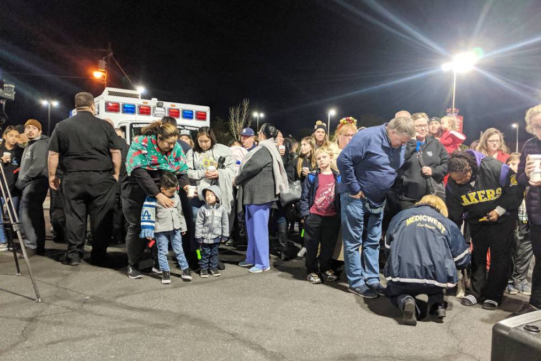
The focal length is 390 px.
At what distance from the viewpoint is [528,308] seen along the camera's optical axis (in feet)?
13.5

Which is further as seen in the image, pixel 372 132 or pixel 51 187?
pixel 51 187

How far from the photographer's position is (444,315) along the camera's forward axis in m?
3.80

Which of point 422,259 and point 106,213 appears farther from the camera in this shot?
point 106,213

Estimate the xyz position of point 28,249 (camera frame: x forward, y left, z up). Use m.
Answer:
(6.36, 3.93, -1.12)

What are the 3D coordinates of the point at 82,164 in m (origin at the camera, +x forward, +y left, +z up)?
(5.54, 2.66, 0.23)

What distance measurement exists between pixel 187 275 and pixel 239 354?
7.19 feet

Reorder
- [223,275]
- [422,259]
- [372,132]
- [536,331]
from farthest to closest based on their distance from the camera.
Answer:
[223,275] > [372,132] > [422,259] > [536,331]

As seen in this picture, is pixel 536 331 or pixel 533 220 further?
pixel 533 220

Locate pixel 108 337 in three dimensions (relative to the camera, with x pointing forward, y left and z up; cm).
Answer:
(324, 134, -130)

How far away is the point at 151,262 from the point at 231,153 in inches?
82.3

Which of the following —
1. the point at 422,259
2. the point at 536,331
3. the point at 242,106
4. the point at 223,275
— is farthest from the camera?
the point at 242,106

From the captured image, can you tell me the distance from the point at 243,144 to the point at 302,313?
4204 mm

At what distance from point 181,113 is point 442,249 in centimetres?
835

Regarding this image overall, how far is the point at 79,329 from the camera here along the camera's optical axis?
11.2 feet

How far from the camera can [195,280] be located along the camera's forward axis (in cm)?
506

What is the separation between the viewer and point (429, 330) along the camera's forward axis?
362 centimetres

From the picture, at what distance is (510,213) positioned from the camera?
4.34m

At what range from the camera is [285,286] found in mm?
4906

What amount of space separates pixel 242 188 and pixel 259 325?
257 centimetres

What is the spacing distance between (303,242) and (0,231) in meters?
5.28

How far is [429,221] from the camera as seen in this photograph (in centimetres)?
379

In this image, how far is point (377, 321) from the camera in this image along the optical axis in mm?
3811
